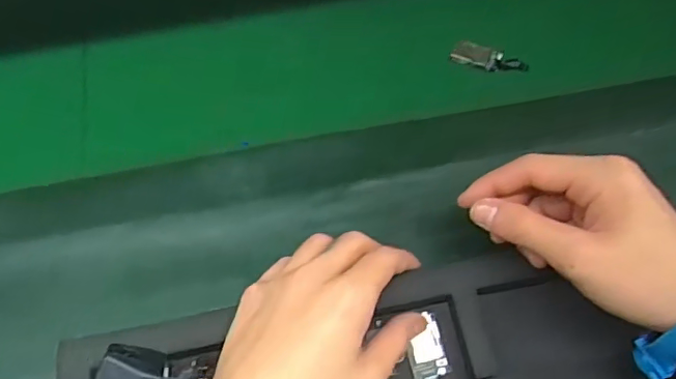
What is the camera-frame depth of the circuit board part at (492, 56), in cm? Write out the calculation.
Edge pixels: (452, 49), (528, 70)
Physical size across the line of sight ≈ 6.2 cm
Size in pixels = √((528 - 452)² + (70 - 49)²) = 79 px
Focal length ≈ 580 px
Depth = focal length × physical size / size in pixels = 580 × 6.2 / 79 = 45.5 cm
